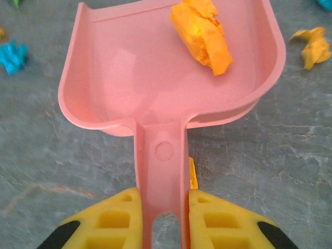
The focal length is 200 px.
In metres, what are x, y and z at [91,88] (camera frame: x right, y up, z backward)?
(-0.059, 0.026, -0.155)

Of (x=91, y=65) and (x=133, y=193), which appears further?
(x=91, y=65)

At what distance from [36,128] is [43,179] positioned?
0.071 meters

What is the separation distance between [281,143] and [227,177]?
0.215ft

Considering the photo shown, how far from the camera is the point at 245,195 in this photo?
19.1cm

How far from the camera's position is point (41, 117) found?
0.883ft

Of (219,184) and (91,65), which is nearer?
(91,65)

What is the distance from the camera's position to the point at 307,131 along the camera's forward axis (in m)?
0.204

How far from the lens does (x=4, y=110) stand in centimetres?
28.6

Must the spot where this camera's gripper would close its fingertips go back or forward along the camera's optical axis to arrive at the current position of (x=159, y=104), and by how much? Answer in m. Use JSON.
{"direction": "forward", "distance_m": 0.051}

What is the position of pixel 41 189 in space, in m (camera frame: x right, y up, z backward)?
(-0.144, -0.076, -0.228)

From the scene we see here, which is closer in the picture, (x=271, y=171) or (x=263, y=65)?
(x=263, y=65)

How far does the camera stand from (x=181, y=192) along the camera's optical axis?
0.282 feet

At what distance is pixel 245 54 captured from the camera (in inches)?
5.39

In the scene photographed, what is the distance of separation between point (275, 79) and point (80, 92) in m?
0.124

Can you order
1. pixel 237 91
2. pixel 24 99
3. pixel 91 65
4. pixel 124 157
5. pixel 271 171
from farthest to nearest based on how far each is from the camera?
pixel 24 99 → pixel 124 157 → pixel 271 171 → pixel 91 65 → pixel 237 91

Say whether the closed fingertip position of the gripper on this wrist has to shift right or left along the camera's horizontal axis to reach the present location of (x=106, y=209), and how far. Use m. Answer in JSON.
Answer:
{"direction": "left", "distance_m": 0.022}

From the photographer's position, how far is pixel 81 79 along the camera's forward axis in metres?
0.149

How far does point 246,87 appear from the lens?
0.132m

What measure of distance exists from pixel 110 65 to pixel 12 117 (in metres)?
0.209

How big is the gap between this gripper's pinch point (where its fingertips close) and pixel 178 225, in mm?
115

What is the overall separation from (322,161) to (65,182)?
0.874 feet

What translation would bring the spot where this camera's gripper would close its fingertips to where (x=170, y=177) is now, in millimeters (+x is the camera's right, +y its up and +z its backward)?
(1, 9, -3)

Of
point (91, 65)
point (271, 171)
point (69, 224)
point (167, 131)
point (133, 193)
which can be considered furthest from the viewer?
point (271, 171)

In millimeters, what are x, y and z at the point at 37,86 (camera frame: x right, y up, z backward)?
(-190, 53, -293)

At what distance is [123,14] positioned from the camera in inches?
6.76

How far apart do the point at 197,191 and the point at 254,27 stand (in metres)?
0.117
